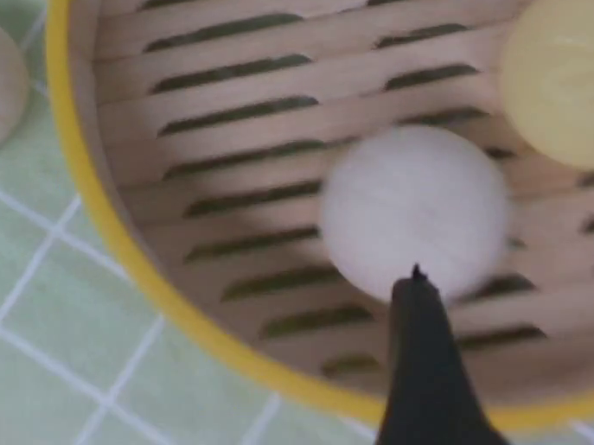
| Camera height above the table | 28.0 centimetres |
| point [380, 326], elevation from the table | 3.0 centimetres |
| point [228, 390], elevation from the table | 0.0 centimetres |
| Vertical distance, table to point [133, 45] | 3.6 centimetres |
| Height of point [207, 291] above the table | 3.7 centimetres |
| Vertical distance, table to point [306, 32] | 3.1 centimetres |
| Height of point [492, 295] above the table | 2.8 centimetres |
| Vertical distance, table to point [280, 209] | 3.1 centimetres |
